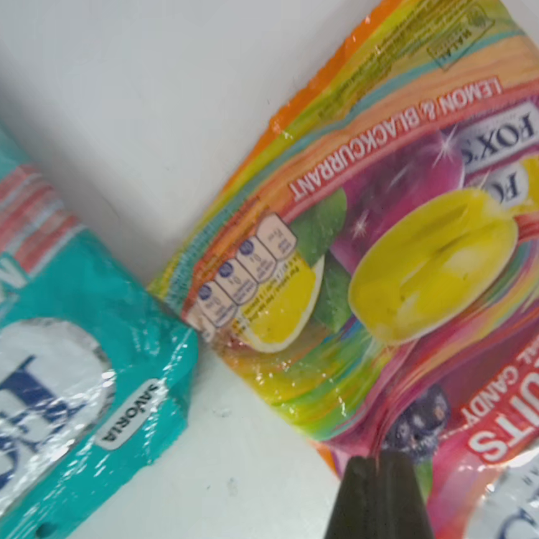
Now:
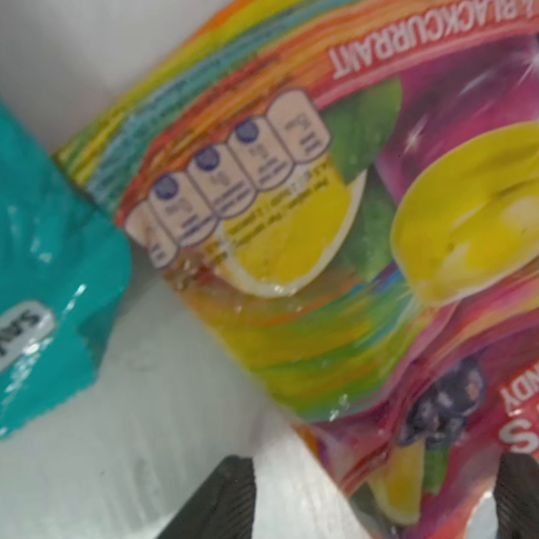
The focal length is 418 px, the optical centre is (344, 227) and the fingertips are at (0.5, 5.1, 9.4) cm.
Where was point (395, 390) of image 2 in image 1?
[369, 414]
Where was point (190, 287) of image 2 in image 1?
[227, 353]
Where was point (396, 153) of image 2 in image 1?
[347, 239]
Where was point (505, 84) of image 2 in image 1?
[423, 170]
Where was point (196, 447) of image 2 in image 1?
[266, 466]
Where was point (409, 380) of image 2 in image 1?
[382, 406]
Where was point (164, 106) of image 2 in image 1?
[199, 244]
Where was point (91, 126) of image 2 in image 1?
[165, 265]
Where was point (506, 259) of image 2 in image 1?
[454, 300]
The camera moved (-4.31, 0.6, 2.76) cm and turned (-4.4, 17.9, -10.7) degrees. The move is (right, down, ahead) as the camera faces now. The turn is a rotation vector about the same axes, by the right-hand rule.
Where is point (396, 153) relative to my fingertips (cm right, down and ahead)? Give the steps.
In image 1: (347, 239)
Lens distortion: small
Without the rotation = (347, 239) rotated by (4.4, -17.9, 10.7) degrees = (214, 194)
Shift in x = 214 − 396 = -182 px
Pixels from centre = 214 − 344 = -130 px
Depth = (focal length × move right − pixels from centre × move ahead) / shift = (418 × (-4.31) − (-130) × 2.76) / (-182) = (-1801.58 − (-358.8)) / (-182) = -1442.78 / (-182) = 7.9 cm
Right of the camera = (x − centre x) × depth / focal length = (396 − 344) × 7.9 / 418 = 1.0 cm
Down from the camera = (y − centre y) × depth / focal length = (153 − 227) × 7.9 / 418 = -1.4 cm
Offset = (right, down, depth) − fingertips = (1.0, -1.4, 7.9) − (0.5, 5.1, 9.4) = (0.5, -6.5, -1.5) cm
Between the fingers? no
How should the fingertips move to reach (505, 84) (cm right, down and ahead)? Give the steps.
In image 1: (423, 170)
Lens distortion: small
Without the rotation = (423, 170) rotated by (4.4, -17.9, 10.7) degrees = (304, 141)
Shift in x = 304 − 505 = -201 px
Pixels from centre = 304 − 344 = -40 px
Depth = (focal length × move right − pixels from centre × move ahead) / shift = (418 × (-4.31) − (-40) × 2.76) / (-201) = (-1801.58 − (-110.4)) / (-201) = -1691.18 / (-201) = 8.4 cm
Right of the camera ≈ 3.2 cm
Down from the camera ≈ -2.7 cm
Offset = (right, down, depth) − fingertips = (3.2, -2.7, 8.4) − (0.5, 5.1, 9.4) = (2.7, -7.8, -1.0) cm
Between the fingers? no
